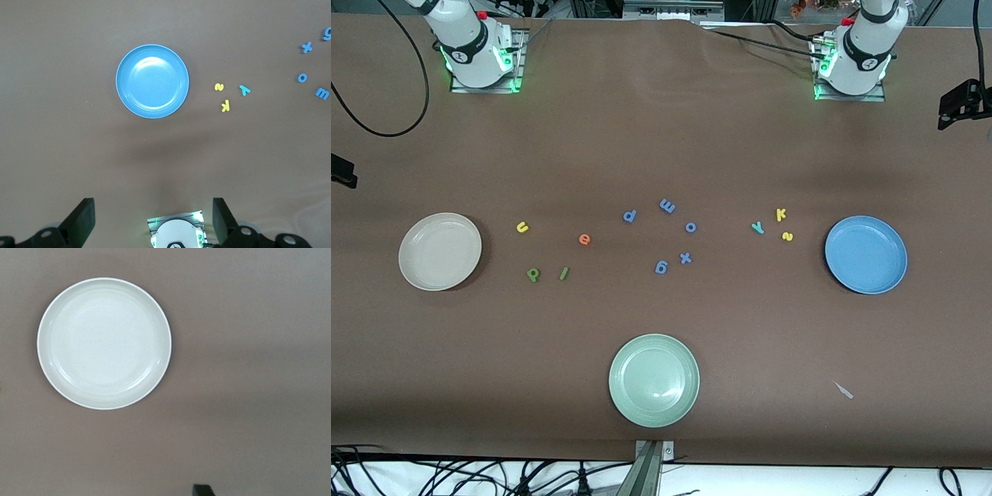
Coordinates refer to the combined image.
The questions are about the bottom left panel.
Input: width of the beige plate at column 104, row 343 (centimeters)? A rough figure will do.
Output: about 20 centimeters
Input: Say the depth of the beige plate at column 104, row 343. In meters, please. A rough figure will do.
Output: about 0.53 meters
